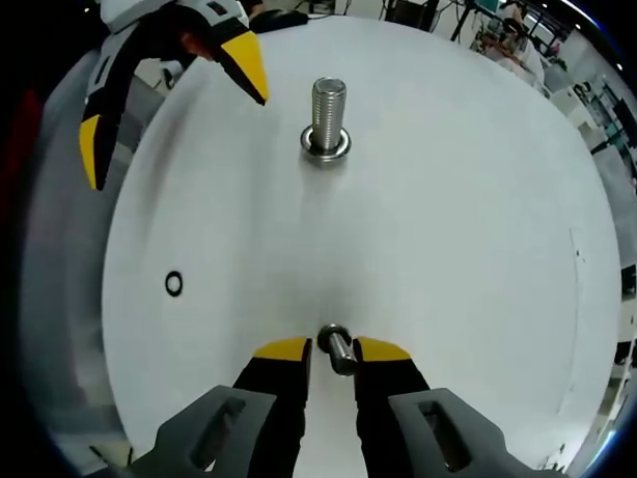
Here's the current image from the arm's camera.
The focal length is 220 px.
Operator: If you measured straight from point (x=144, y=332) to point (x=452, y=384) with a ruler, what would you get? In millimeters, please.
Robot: 247 millimeters
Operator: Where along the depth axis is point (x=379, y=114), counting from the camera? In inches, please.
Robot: 7.1 inches
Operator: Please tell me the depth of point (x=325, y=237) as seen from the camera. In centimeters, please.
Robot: 14.7 centimeters
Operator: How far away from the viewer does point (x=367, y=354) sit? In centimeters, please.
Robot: 8.5 centimeters
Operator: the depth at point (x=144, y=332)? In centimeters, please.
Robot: 12.6 centimeters
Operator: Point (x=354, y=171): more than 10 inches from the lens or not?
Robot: no
